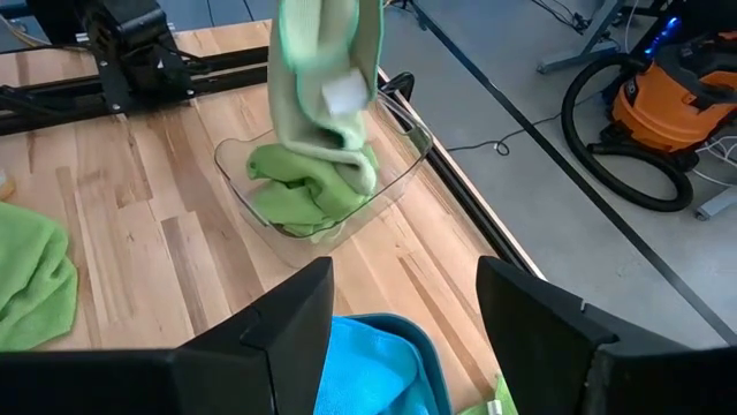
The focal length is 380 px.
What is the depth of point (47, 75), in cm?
59.8
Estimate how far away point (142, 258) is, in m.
0.463
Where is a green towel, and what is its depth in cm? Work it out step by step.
Pixel: (308, 200)
Opposite edges: (248, 165), (345, 216)
Size in the image = sqrt((345 - 248)^2 + (216 - 165)^2) = 110 px
Real size ≈ 13.0 cm
Depth = focal length * real size / size in the image = 380 * 13.0 / 110 = 44.9 cm
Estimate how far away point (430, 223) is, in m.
0.566
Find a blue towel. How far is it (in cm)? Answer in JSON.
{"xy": [374, 382], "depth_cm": 32.7}
